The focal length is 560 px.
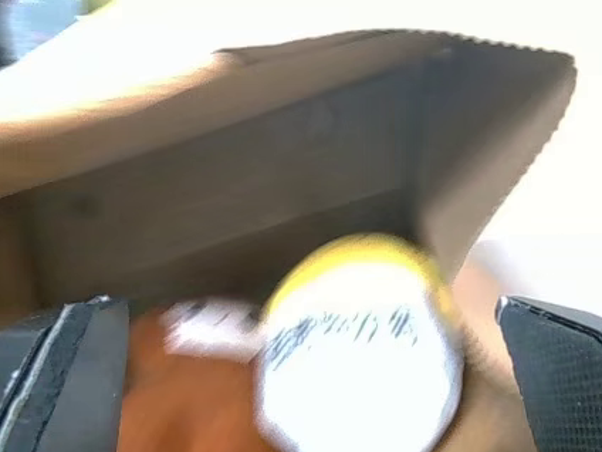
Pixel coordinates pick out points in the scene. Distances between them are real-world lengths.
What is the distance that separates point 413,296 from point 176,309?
0.097m

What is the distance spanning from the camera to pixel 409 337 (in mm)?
151

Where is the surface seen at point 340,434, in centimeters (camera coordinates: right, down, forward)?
(1.0, 5.5, 14.6)

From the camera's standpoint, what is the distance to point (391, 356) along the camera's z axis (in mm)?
150

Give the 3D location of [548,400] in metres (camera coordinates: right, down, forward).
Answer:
(0.038, 0.027, 0.089)

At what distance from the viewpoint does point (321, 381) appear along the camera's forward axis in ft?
0.492

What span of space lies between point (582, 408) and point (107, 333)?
2.71 inches

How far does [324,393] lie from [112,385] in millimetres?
77

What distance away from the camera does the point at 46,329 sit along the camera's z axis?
0.073m

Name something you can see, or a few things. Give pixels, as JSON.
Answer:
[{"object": "brown monkey-like animal", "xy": [189, 445]}]

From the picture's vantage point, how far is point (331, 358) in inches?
5.98

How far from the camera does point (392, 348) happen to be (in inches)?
5.92

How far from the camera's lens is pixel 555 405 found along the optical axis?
87 mm

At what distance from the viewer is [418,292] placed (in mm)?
159
